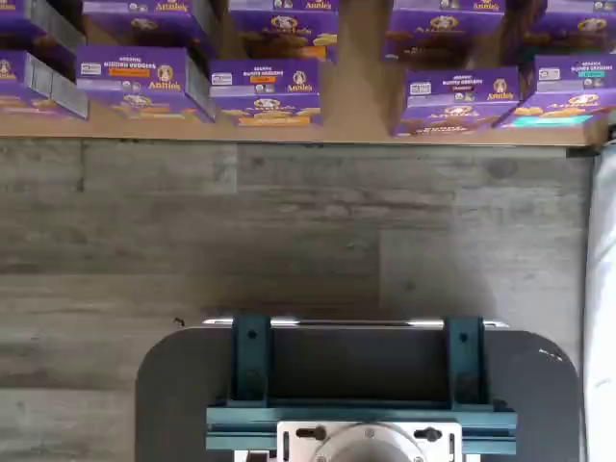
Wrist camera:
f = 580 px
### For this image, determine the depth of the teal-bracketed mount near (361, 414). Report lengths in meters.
About 0.600 meters.

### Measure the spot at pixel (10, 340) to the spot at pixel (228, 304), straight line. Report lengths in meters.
About 0.382 meters.

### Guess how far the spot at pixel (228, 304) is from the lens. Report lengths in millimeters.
About 995 millimeters.

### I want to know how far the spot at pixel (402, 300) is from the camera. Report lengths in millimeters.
About 986 millimeters.

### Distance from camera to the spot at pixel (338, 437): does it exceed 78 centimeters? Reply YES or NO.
NO.

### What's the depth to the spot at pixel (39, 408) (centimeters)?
About 100.5 centimeters.

